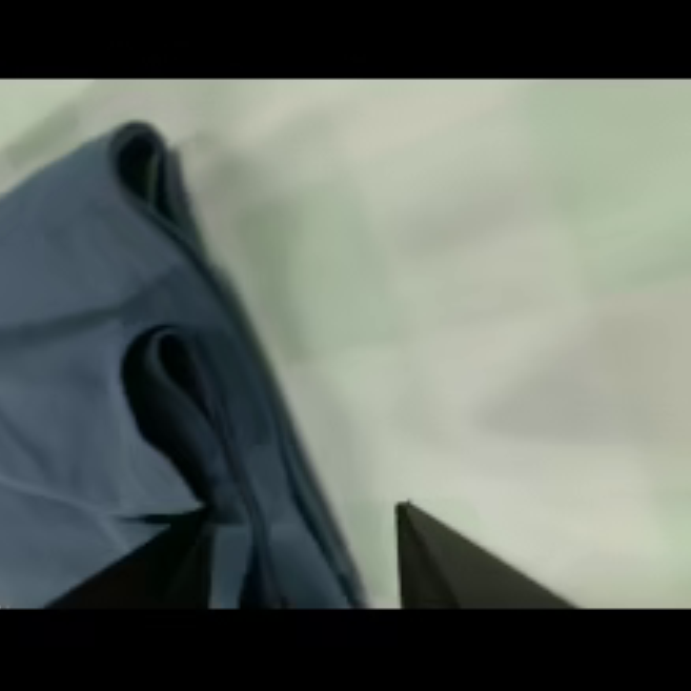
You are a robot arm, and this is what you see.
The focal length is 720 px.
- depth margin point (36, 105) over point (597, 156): 3.1 inches
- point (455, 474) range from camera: 7.1 inches
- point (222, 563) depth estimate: 8.1 inches
